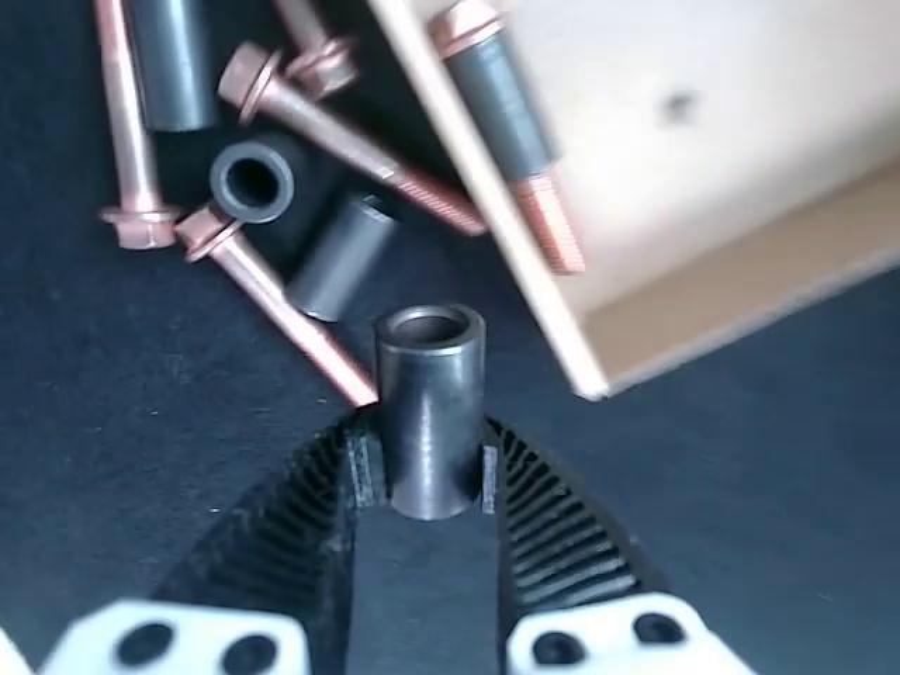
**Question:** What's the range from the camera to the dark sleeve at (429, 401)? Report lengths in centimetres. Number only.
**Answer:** 11.3

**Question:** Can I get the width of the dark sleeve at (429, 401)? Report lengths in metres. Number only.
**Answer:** 0.019

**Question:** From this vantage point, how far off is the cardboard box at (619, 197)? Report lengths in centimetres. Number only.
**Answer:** 17.9

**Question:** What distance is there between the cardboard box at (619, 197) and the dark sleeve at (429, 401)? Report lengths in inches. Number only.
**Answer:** 3.8

